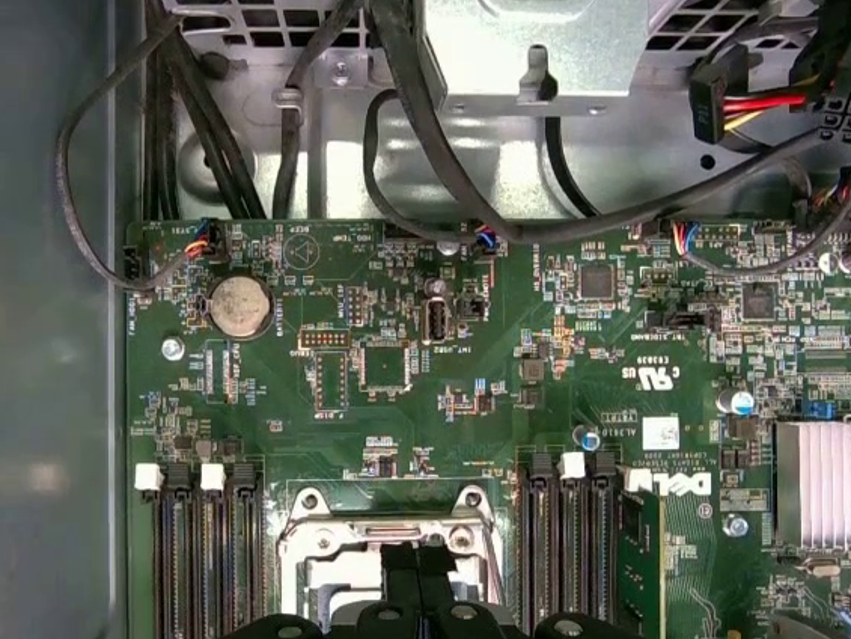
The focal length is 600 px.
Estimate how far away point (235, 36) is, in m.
0.202
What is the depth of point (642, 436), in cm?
20.8
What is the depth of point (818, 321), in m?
0.209
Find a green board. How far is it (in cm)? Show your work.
Location: (365, 406)
Edges: (129, 447), (772, 439)
Size in pixels = √((772 − 129)² + (447 − 439)²) = 643 px
Actual size ≈ 22.5 cm
Depth = focal length × actual size ÷ size in pixels = 600 × 22.5 ÷ 643 = 21.0 cm
